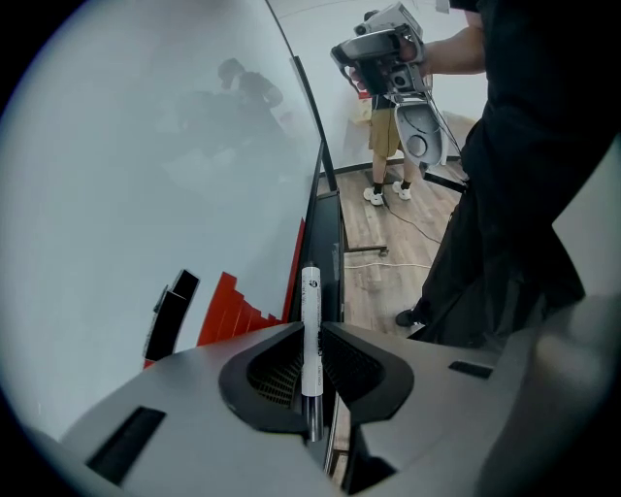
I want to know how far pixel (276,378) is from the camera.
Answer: 0.068 m or so.
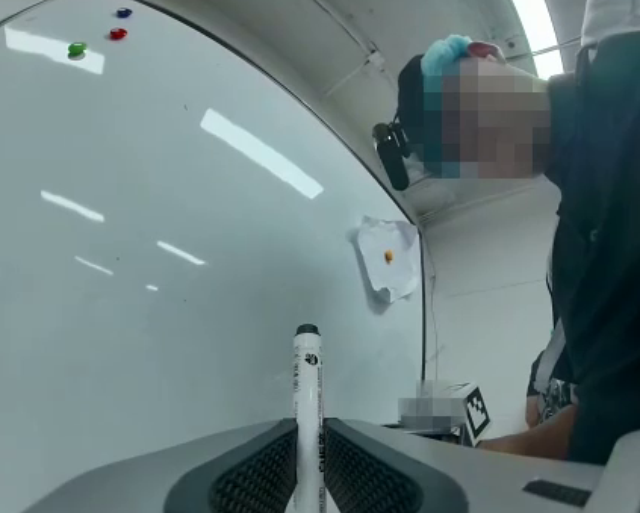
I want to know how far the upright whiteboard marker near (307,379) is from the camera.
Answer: 0.104 m or so.
